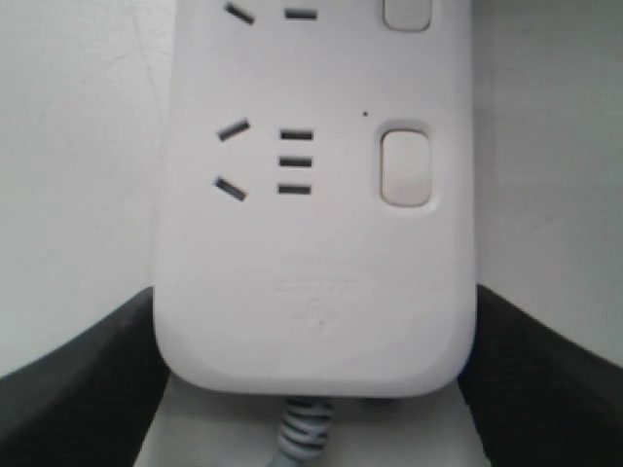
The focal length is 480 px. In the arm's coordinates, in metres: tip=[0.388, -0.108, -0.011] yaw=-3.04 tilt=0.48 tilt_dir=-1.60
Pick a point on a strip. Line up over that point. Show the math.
Strip: pixel (316, 243)
Where the gripper would land: (316, 339)
Gap right in the picture ~ -0.002 m
Gap up in the picture ~ 0.023 m
Picture right, in the arm's axes = (cos(yaw), sin(yaw)) = (cos(-3.04), sin(-3.04)) = (-0.995, -0.101)
Picture up, in the arm's axes = (-sin(yaw), cos(yaw)) = (0.101, -0.995)
Move = gap right * picture right + gap up * picture up = -0.002 * (-0.995, -0.101) + 0.023 * (0.101, -0.995) = (0.004, -0.023) m
New position = tip + move = (0.388, -0.108) + (0.004, -0.023) = (0.392, -0.131) m
Distance to move = sqrt(0.004**2 + (-0.023)**2) = 0.023 m
Lined up to begin with (within 0.02 m)? 0.023 >= 0.02, so no
